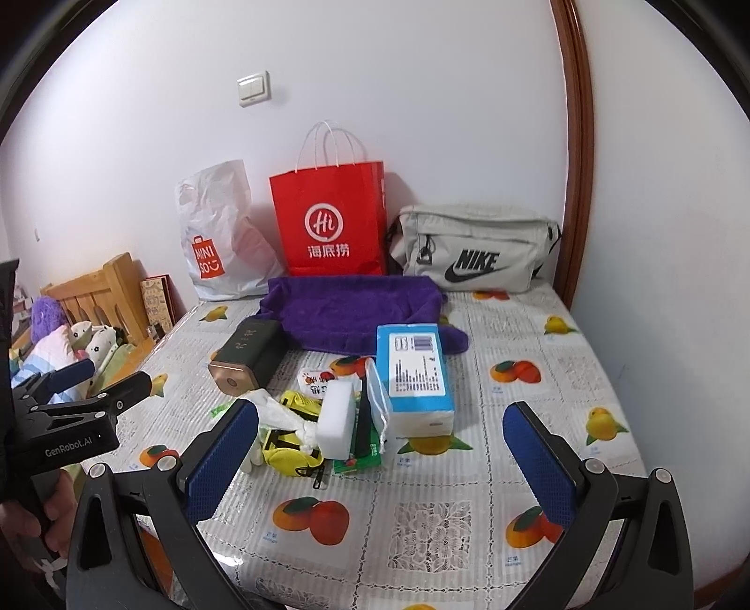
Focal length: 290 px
Identify the one closer to the camera: the white sponge block at column 336, row 418 or the blue tissue pack at column 414, row 375.
The white sponge block
How much is the width of the white sponge block at column 336, row 418?
3.8 cm
Please tell me the depth of the purple towel at column 347, row 307 as seen from the camera.
58.3 cm
So which is further, the table at column 586, row 375 or the grey waist bag at column 473, row 249?
The grey waist bag
